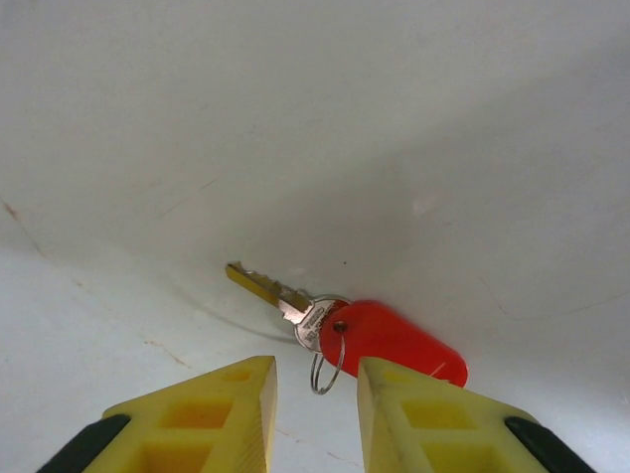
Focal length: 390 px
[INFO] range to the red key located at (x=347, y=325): 104 mm
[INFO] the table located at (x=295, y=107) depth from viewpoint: 83 mm
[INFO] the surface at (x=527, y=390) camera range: 120 mm
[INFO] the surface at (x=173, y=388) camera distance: 74 mm
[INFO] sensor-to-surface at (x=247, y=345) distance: 111 mm
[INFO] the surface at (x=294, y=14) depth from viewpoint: 75 mm
